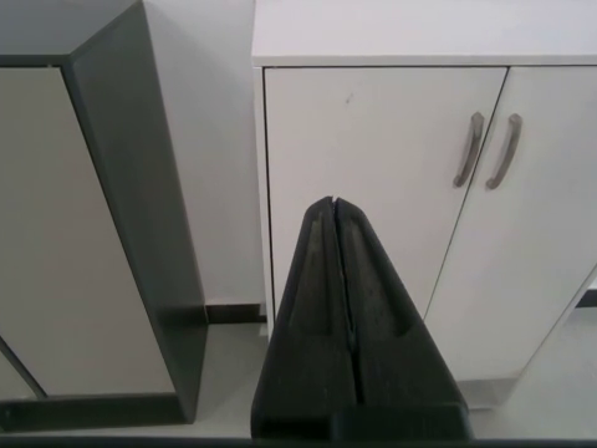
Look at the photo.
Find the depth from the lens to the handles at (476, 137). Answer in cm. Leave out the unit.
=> 45.4
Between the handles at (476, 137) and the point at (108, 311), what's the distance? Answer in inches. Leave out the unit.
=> 22.1
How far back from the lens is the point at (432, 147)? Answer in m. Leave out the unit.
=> 0.465
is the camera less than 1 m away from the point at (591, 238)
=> yes
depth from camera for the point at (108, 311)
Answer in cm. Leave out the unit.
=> 61.5
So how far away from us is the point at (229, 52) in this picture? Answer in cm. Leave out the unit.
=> 65.8
